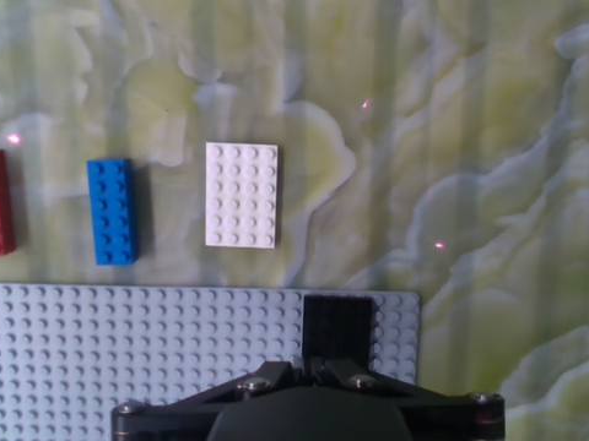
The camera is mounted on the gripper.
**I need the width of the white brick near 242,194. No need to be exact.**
Somewhere near 3 cm.

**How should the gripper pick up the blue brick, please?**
Please close the jaws gently on its two long sides and lift it straight up.

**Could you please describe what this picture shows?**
A dark gripper reaches over a grey studded baseplate with a black piece on it, while toy building bricks lie beyond it on a green-and-cream marbled surface.

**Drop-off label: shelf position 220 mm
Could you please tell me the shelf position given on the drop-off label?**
220 mm

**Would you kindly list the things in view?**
Toy bricks, a studded baseplate, a marbled surface and a gripper.

